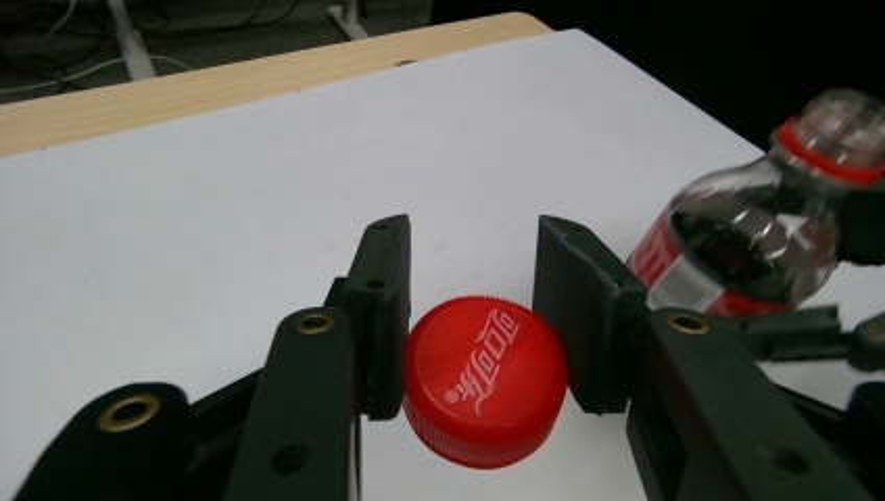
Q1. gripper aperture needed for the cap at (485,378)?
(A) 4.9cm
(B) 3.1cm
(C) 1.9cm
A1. B

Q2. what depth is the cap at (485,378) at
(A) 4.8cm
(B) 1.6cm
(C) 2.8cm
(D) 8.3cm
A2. D

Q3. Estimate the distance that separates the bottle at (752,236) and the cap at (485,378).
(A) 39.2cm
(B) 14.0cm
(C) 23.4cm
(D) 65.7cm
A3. B

